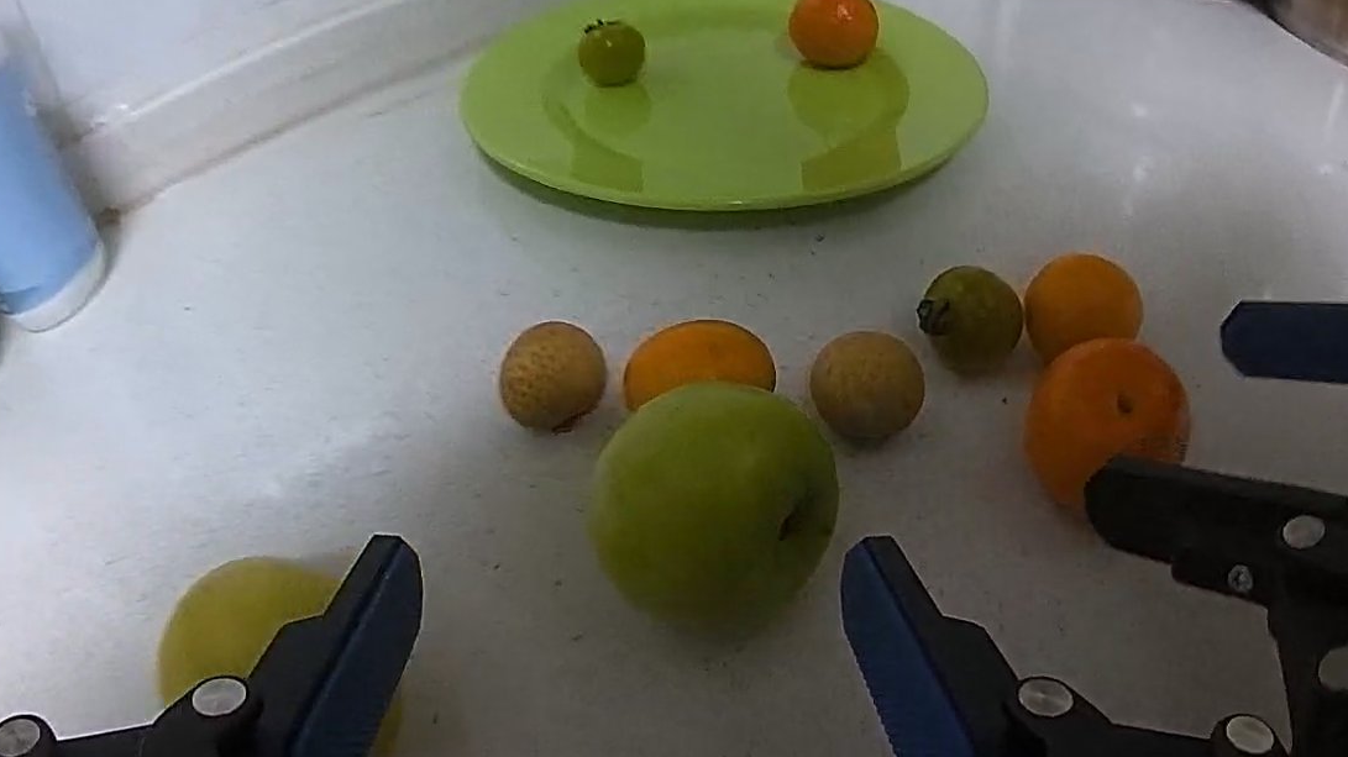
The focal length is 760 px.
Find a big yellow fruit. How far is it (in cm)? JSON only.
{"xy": [237, 608], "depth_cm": 11.8}
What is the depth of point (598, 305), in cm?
23.5
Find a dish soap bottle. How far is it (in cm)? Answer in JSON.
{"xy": [10, 168], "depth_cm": 21.7}
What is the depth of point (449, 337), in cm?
23.1
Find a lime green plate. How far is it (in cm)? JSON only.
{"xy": [724, 124], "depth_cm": 29.6}
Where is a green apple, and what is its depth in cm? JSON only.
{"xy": [717, 480], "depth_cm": 13.1}
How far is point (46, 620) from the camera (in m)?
0.164
